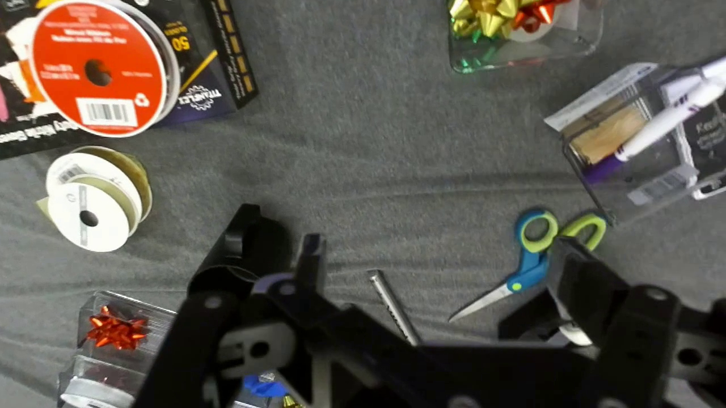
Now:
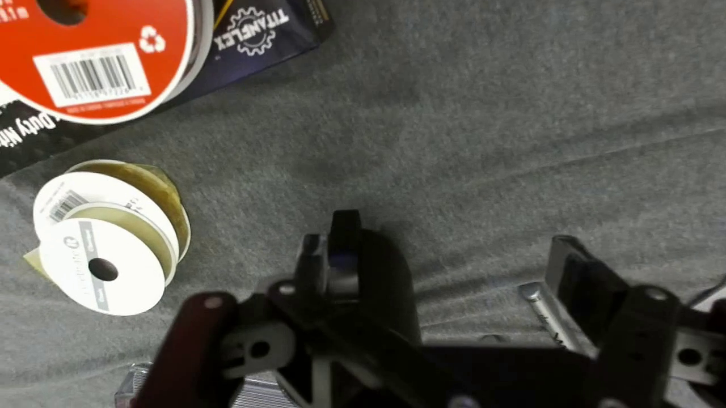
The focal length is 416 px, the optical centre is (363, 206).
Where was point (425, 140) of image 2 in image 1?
[310, 167]
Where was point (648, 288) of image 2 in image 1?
on the gripper
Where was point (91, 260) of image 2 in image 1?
[81, 211]
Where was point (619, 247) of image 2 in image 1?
[431, 254]
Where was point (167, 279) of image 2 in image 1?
[130, 231]
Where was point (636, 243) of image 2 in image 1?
[441, 253]
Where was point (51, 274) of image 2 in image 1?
[52, 216]
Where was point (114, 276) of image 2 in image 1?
[95, 224]
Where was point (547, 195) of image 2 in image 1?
[385, 214]
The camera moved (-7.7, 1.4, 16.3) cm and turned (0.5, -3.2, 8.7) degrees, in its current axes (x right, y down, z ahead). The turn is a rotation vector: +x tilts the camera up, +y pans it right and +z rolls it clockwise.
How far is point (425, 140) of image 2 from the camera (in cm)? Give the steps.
In image 1: (310, 167)
Lens distortion: small
Without the rotation = (310, 167) rotated by (-0.5, 3.2, -8.7) degrees = (328, 178)
Disparity in x = 328 − 425 = -97 px
Pixels from centre = 328 − 363 = -35 px
Depth = (focal length × move right − pixels from centre × move ahead) / disparity = (416 × (-7.7) − (-35) × 16.3) / (-97) = (-3203.2 − (-570.5)) / (-97) = -2632.7 / (-97) = 27.1 cm
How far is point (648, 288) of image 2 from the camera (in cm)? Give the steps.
In image 1: it moves with the camera, so can't triangulate
Depth ≈ 11.8 cm
